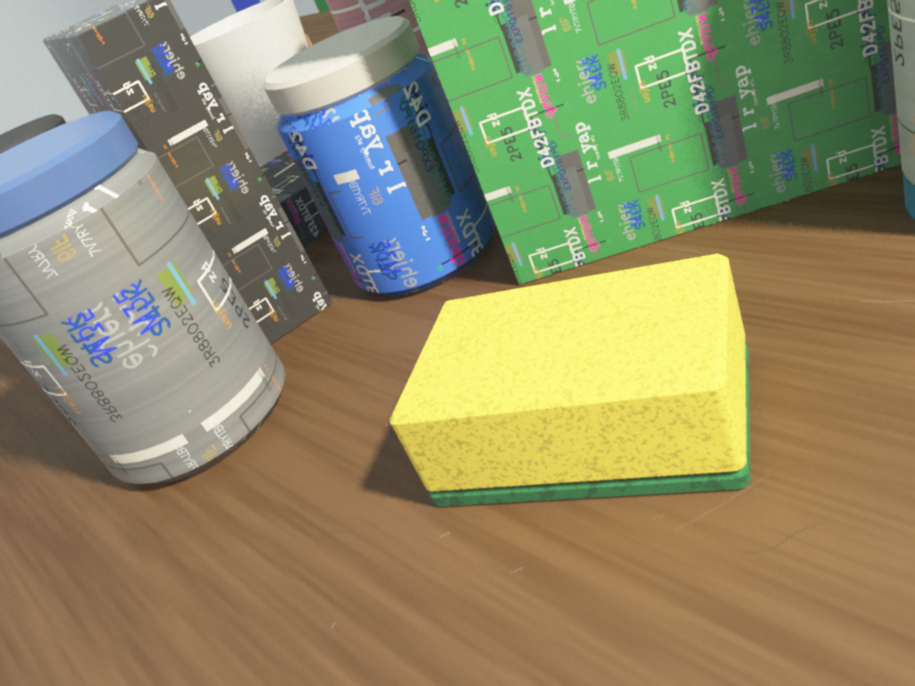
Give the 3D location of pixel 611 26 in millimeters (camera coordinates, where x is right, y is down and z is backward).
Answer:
(55, -114, -295)

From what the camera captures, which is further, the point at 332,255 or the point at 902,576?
the point at 332,255

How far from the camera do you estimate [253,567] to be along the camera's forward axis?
0.27m

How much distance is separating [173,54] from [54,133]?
0.06 metres

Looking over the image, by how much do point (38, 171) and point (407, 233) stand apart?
15.0 cm

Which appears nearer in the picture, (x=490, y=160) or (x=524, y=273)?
(x=490, y=160)

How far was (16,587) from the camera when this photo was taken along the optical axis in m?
0.31

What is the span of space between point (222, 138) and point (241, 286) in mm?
67

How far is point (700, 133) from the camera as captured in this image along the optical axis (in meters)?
0.32

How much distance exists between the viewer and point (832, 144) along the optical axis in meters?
0.32

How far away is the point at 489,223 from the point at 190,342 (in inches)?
6.05

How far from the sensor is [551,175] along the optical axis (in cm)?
32.7

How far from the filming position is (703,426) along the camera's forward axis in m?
0.21

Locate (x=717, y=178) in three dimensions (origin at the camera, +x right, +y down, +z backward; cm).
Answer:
(10.4, -6.6, -32.6)

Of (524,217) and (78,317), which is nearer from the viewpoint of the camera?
(78,317)

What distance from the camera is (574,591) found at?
21.5 cm

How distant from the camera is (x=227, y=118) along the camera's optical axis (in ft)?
1.17

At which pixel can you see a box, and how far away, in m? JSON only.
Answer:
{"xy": [194, 150], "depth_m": 0.352}
